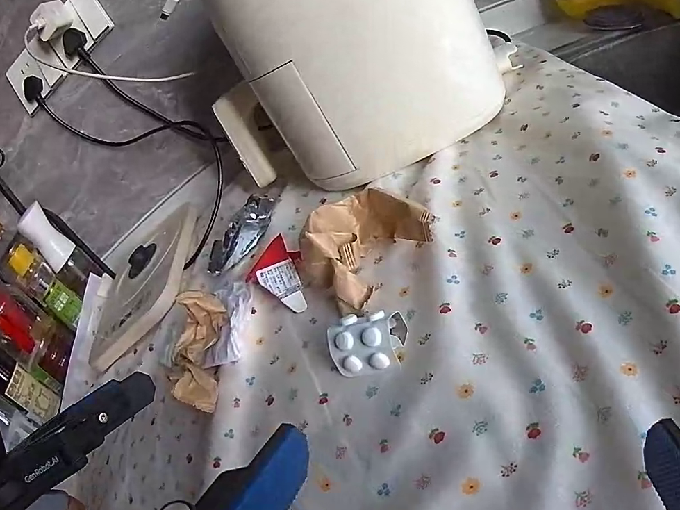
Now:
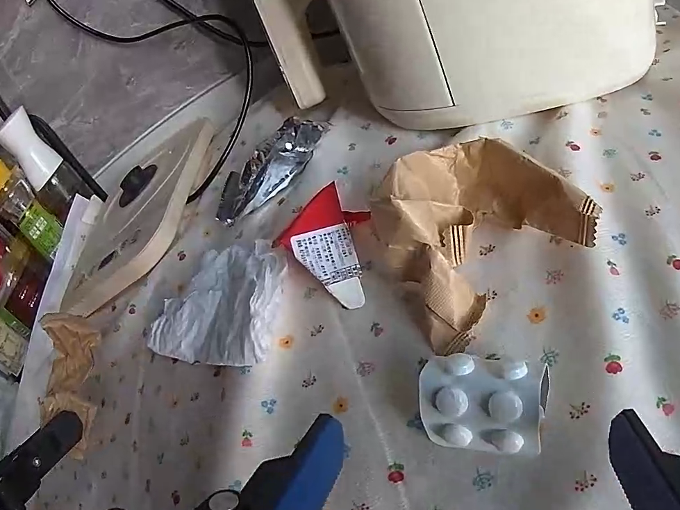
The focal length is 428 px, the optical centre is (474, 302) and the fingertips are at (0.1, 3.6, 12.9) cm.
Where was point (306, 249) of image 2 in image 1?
[266, 278]
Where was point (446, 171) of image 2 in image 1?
[347, 214]
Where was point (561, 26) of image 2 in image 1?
[420, 95]
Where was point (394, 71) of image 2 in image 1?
[312, 152]
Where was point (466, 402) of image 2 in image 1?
[351, 339]
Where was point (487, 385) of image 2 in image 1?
[361, 327]
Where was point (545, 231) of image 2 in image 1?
[411, 239]
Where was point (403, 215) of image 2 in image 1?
[314, 243]
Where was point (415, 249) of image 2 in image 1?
[326, 263]
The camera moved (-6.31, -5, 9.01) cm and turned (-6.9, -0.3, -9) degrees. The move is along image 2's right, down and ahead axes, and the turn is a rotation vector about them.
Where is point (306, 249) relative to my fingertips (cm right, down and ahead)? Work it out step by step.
Same point in image 1: (266, 278)
Lens distortion: too large to triangulate
Depth ≈ 19.0 cm
Right of the camera ≈ -7.9 cm
Down from the camera ≈ -2.5 cm
Offset = (right, down, depth) − fingertips = (-7.9, -2.5, 19.0) − (0.1, 3.6, 12.9) = (-8.0, -6.1, 6.1) cm
Between the fingers? no
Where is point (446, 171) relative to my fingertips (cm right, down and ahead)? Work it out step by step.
Same point in image 1: (347, 214)
Lens distortion: too large to triangulate
Depth ≈ 19.4 cm
Right of the camera ≈ -1.3 cm
Down from the camera ≈ -6.1 cm
Offset = (right, down, depth) − fingertips = (-1.3, -6.1, 19.4) − (0.1, 3.6, 12.9) = (-1.4, -9.7, 6.5) cm
Between the fingers? no
